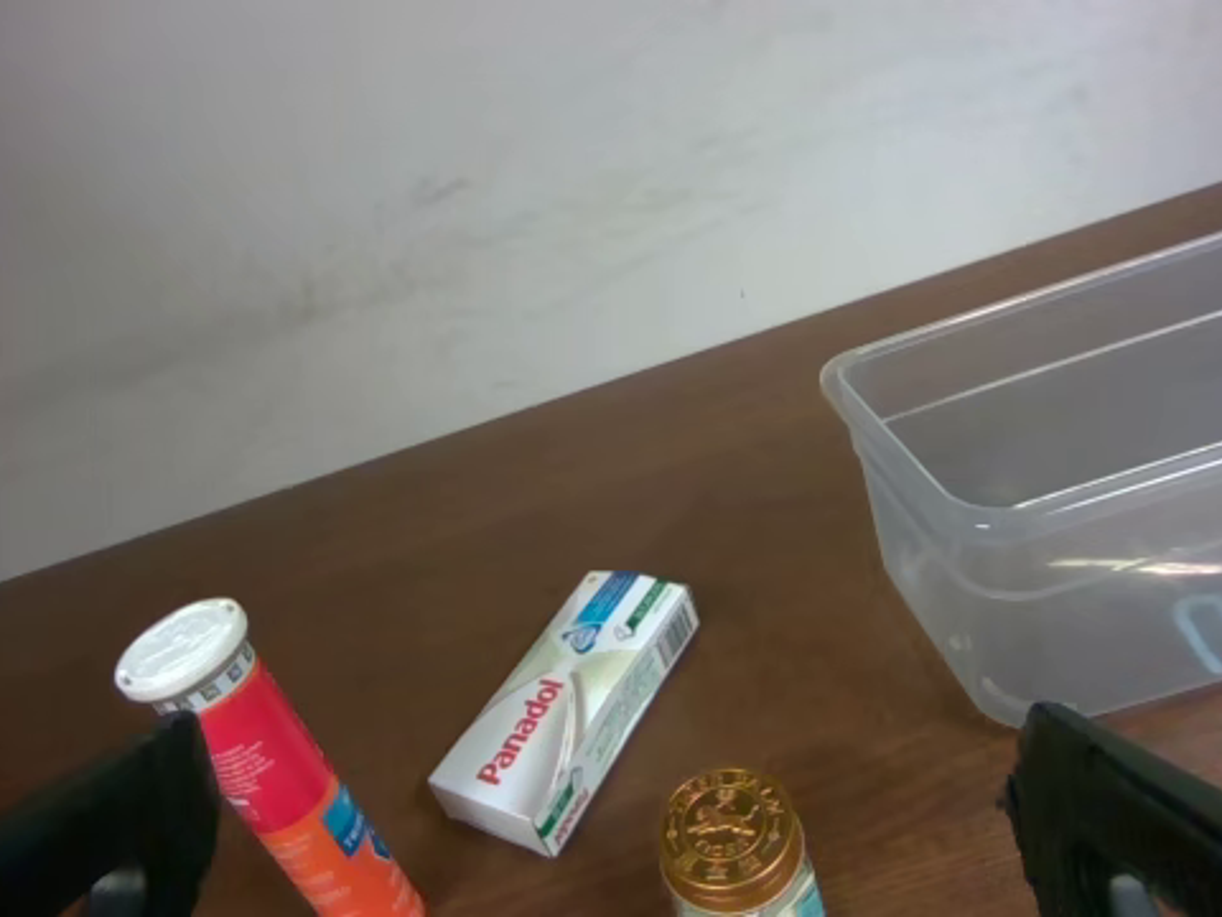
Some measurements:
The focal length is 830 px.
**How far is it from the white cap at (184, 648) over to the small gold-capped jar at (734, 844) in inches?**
My estimate is 5.7 in.

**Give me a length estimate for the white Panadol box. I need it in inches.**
Maybe 4.7 in.

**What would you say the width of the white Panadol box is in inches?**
I'd say 2.1 in.

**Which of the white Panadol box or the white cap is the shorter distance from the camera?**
The white cap is the nearer one.

